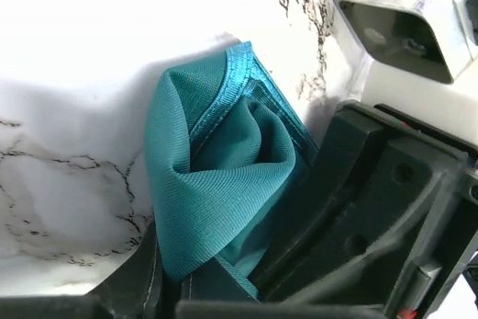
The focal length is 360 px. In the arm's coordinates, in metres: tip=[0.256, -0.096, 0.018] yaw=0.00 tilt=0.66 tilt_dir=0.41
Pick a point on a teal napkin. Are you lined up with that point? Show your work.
Teal napkin: at (227, 148)
Spot straight below the gripper: (169, 222)
Offset right in the picture ~ 0.014 m
Offset up in the picture ~ 0.040 m
Picture right, in the arm's axes = (cos(yaw), sin(yaw)) = (cos(0.00), sin(0.00)) = (1.000, 0.000)
Picture up, in the arm's axes = (-sin(yaw), cos(yaw)) = (0.000, 1.000)
Move = offset right * picture right + offset up * picture up = 0.014 * (1.000, 0.000) + 0.040 * (0.000, 1.000) = (0.014, 0.040) m
New position = tip + move = (0.256, -0.096) + (0.014, 0.040) = (0.270, -0.056) m
Distance to move = sqrt(0.014**2 + 0.040**2) = 0.042 m
Lined up (within 0.02 m)? 0.042 >= 0.02, so no
